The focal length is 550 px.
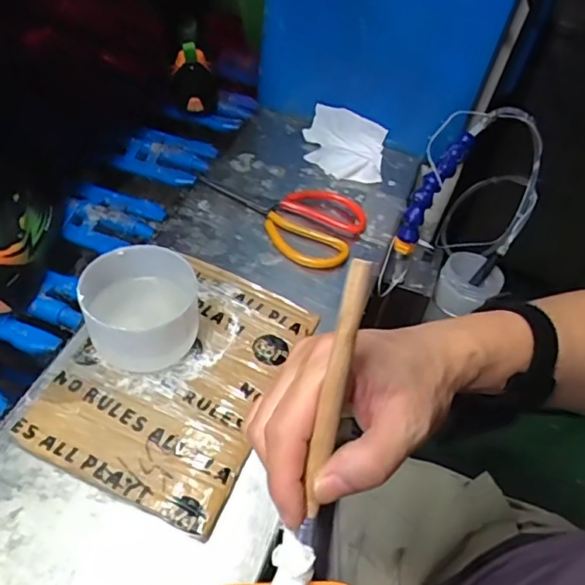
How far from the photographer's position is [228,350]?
19.99 inches

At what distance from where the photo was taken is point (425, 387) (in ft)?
0.913

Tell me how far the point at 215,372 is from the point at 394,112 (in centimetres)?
56.3

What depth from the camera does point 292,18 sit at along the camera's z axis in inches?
29.17

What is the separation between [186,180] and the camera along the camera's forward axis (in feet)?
2.398

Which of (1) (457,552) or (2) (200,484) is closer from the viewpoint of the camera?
(2) (200,484)

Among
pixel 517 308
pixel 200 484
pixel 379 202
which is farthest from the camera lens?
pixel 379 202

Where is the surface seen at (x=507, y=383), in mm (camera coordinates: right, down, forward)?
(133, 56, 342)

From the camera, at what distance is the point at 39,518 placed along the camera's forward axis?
40.5 centimetres

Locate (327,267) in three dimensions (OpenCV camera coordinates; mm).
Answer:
(38, -27, 601)

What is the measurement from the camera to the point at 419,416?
0.269 metres

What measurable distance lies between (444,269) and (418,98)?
0.938 feet

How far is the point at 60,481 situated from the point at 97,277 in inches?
6.67

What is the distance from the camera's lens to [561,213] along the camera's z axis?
5.205 feet

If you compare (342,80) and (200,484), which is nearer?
(200,484)

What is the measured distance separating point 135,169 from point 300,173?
22.3 centimetres

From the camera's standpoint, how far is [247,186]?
680 millimetres

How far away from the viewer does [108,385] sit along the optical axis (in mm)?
468

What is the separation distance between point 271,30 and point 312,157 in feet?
0.660

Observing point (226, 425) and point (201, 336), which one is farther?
point (201, 336)

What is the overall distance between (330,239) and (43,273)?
311mm

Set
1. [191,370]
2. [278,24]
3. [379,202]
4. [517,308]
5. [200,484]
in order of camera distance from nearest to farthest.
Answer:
[517,308] → [200,484] → [191,370] → [379,202] → [278,24]

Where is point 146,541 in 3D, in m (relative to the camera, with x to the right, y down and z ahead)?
(-0.107, 0.183, 0.406)
